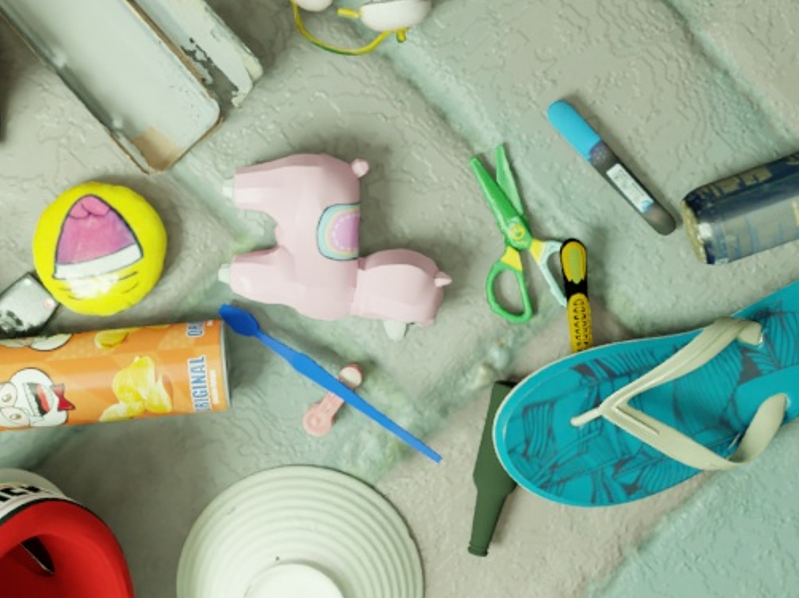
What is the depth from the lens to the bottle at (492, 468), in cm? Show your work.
Edge pixels: (497, 381), (484, 556)
Actual size across the view: about 12.3 cm
Size in pixels = sqrt((497 - 484)^2 + (556 - 381)^2) = 175 px
Focal length: about 1460 px
Depth = focal length * actual size / size in pixels = 1460 * 12.3 / 175 = 102.6 cm
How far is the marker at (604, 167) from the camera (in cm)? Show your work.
Edge pixels: (551, 103), (671, 232)
Actual size across the view: about 12.2 cm
Size in pixels = sqrt((671 - 551)^2 + (232 - 103)^2) = 176 px
Depth = focal length * actual size / size in pixels = 1460 * 12.2 / 176 = 101.2 cm
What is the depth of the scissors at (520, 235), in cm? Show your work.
Edge pixels: (501, 144), (523, 323)
Actual size across the view: about 12.5 cm
Size in pixels = sqrt((523 - 501)^2 + (323 - 144)^2) = 180 px
Depth = focal length * actual size / size in pixels = 1460 * 12.5 / 180 = 101.4 cm
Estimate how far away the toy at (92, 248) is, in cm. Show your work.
Edge pixels: (32, 248), (167, 248)
Actual size across the view: about 9.4 cm
Size in pixels = 167 - 32 = 135 px
Depth = focal length * actual size / size in pixels = 1460 * 9.4 / 135 = 101.7 cm
